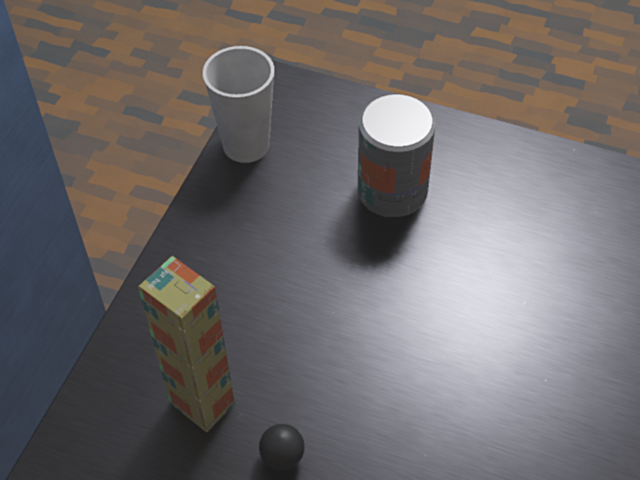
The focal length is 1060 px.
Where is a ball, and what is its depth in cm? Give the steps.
Pixel: (281, 447)
Edge pixels: (282, 424), (282, 470)
Size in the image = 470 - 424 = 46 px
Physical size ~ 3.9 cm
Depth = focal length * physical size / size in the image = 1060 * 3.9 / 46 = 89.9 cm
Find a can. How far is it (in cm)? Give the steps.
Pixel: (395, 155)
Edge pixels: (394, 216), (397, 95)
Size in the image = sqrt((397 - 394)**2 + (216 - 95)**2) = 121 px
Physical size ~ 12.5 cm
Depth = focal length * physical size / size in the image = 1060 * 12.5 / 121 = 109.5 cm
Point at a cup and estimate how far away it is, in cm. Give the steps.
Pixel: (242, 111)
Edge pixels: (238, 46), (238, 161)
Size in the image = 161 - 46 = 115 px
Physical size ~ 12.4 cm
Depth = focal length * physical size / size in the image = 1060 * 12.4 / 115 = 114.3 cm
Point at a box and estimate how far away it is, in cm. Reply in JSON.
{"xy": [188, 342], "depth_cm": 82.4}
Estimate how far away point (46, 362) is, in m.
1.764
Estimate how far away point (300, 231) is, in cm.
108.0
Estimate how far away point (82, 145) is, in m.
2.355
